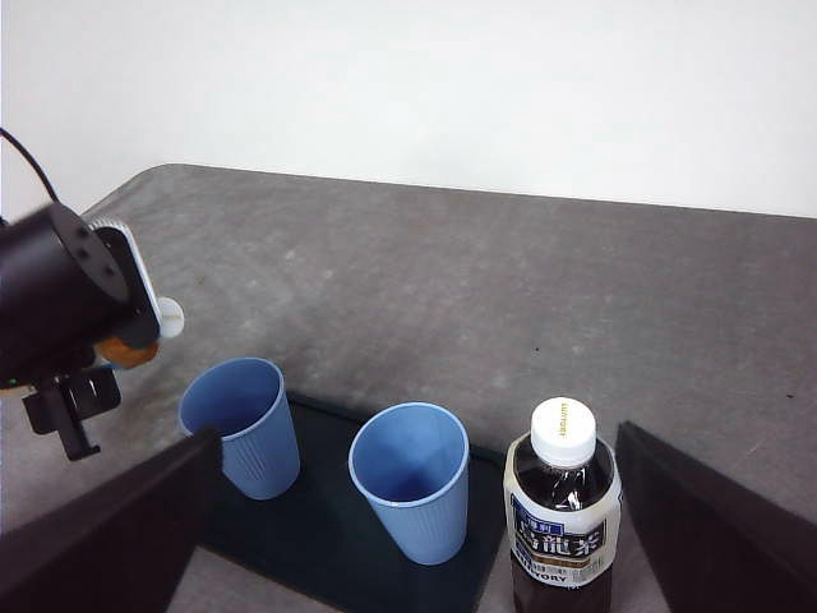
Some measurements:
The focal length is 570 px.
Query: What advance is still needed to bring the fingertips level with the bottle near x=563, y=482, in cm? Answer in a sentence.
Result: Moving straight along its axis, the tool tip reaches the level of the bottle near x=563, y=482 after 12.9 cm.
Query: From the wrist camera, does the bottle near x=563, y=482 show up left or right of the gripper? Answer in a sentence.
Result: For alignment with the bottle near x=563, y=482, the direction of travel is right.
